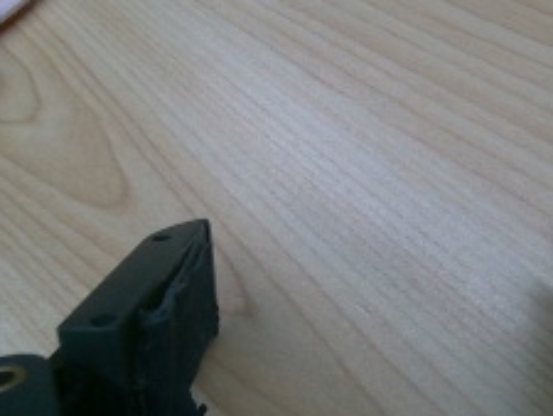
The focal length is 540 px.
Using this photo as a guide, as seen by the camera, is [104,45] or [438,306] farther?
[104,45]

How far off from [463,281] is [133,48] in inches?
4.15

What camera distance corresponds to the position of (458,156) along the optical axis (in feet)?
0.39

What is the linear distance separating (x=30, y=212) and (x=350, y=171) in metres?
0.07

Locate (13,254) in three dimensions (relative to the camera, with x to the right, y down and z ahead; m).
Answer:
(-0.055, 0.010, 0.121)

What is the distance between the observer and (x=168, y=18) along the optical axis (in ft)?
0.51

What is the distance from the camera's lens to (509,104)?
125 mm

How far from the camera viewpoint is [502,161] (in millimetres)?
117

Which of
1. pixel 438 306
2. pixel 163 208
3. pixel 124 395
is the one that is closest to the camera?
pixel 124 395

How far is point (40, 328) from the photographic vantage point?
4.38 inches

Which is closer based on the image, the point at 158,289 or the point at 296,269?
the point at 158,289

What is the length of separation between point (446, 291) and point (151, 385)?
2.41 inches

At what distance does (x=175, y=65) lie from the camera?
14.5cm

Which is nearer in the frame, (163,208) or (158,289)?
(158,289)

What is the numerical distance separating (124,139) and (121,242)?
0.093 ft

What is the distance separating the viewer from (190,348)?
77mm

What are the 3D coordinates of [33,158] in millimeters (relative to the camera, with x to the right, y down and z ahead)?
(-56, -11, 134)

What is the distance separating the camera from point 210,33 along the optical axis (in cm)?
15.0

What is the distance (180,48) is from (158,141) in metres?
0.03

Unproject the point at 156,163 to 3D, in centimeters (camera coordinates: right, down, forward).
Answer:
(-2.7, -1.0, 12.9)

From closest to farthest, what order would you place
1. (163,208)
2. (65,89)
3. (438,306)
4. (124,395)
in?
(124,395) < (438,306) < (163,208) < (65,89)

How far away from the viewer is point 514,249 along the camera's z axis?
0.11m

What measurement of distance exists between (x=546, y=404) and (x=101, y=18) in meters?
0.15
